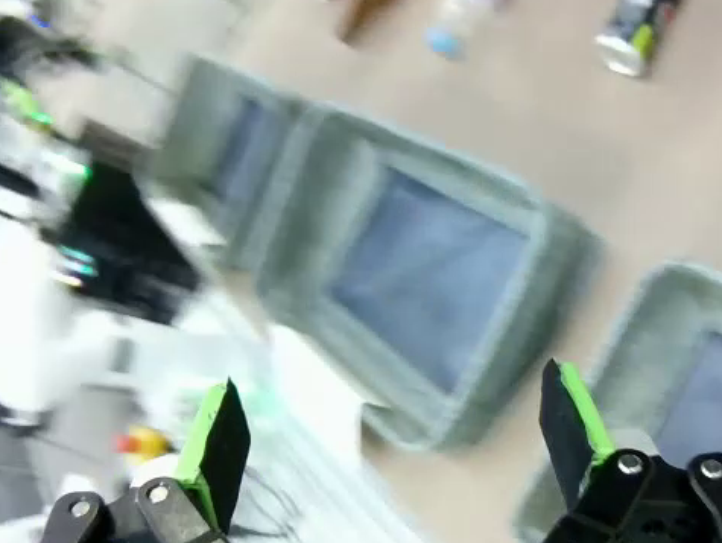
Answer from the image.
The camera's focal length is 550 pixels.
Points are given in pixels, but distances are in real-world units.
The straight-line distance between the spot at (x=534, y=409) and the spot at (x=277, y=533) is 49.2 cm.
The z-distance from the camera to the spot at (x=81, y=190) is 176.6 cm.
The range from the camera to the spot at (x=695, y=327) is 35.3 cm.
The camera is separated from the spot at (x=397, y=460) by 50.9 cm.
